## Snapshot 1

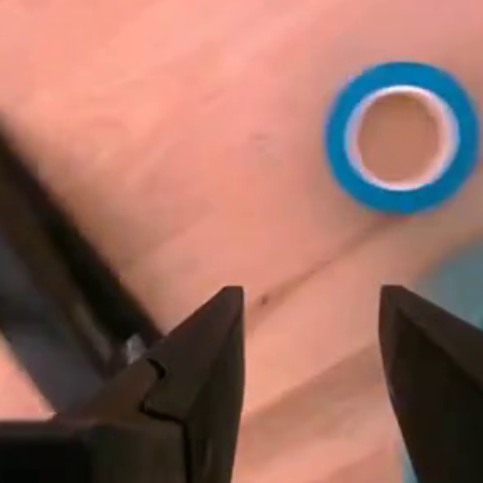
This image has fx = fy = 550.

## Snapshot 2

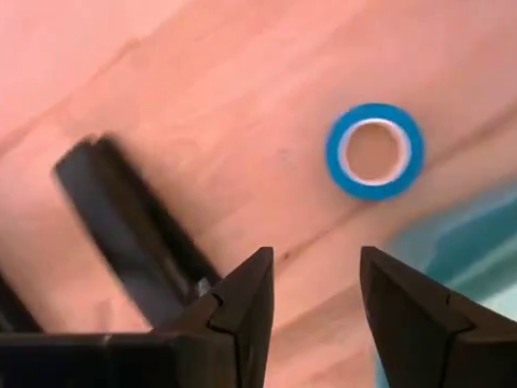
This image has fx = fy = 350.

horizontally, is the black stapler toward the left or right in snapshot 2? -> Left.
